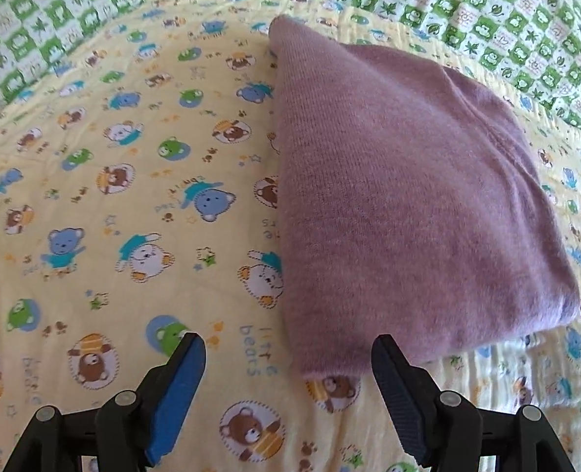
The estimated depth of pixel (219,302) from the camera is 17 centimetres.
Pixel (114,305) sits 15 centimetres from the camera.
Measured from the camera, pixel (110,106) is 24 centimetres away.
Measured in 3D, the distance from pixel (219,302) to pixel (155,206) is 8 centimetres.
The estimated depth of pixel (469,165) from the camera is 18 centimetres.
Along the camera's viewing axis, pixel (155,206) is 19 centimetres out.
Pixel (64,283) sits 15 centimetres from the camera.
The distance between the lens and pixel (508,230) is 17 centimetres.
